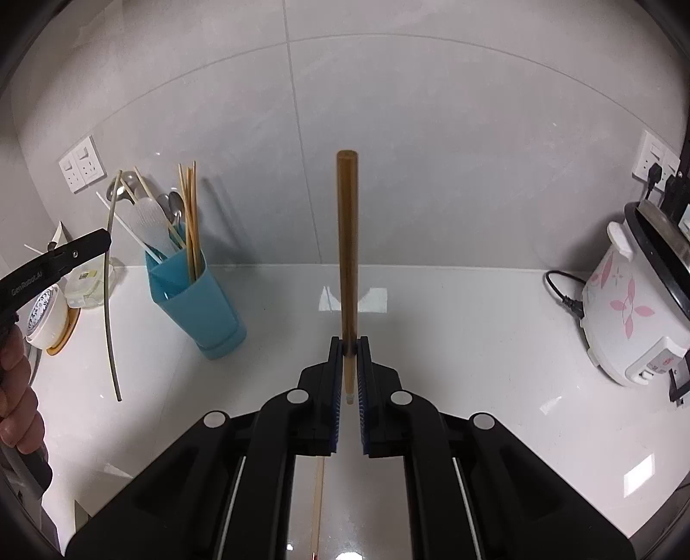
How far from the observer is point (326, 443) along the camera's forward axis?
2.63 inches

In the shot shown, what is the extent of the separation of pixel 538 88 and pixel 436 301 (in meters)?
0.34

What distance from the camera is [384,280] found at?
416mm

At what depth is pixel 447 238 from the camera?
0.38 m

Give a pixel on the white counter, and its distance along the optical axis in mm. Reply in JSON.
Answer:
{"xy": [453, 345], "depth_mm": 334}

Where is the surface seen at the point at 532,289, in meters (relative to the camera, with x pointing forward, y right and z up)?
(0.383, 0.312, -0.017)

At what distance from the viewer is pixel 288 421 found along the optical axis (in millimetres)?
68

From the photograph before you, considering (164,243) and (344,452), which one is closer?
(344,452)

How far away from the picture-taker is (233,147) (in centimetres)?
29.0

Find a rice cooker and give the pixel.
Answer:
(633,310)

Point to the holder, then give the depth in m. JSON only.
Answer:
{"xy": [202, 302], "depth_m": 0.271}

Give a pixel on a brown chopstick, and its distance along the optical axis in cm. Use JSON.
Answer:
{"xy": [348, 241], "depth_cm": 9.2}

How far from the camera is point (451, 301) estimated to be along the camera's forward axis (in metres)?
0.38

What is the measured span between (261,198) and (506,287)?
41.0 cm

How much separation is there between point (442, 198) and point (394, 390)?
0.998 ft

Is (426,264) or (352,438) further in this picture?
(426,264)

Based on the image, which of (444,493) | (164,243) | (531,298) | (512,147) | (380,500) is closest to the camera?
(444,493)

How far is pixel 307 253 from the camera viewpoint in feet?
1.41

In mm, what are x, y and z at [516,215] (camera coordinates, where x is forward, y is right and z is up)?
(333, 245, 96)

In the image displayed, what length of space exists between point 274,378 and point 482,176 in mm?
377

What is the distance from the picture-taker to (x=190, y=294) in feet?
0.82
